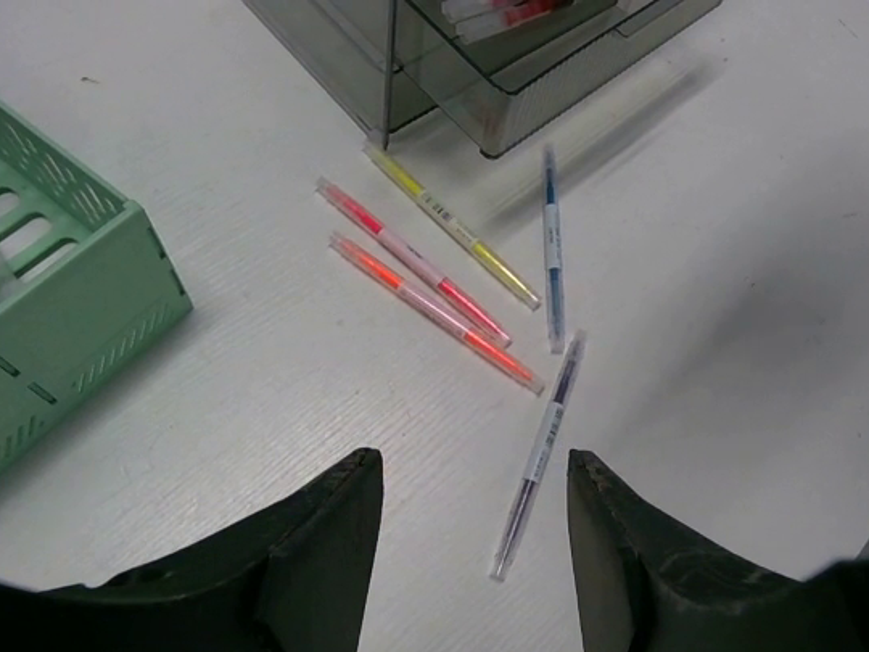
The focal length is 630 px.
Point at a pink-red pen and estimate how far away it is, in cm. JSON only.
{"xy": [337, 197], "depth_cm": 38.6}
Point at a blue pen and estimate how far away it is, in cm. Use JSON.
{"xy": [551, 216], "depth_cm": 41.0}
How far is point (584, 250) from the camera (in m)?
0.41
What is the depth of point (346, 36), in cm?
36.5
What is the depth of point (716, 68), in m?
0.50
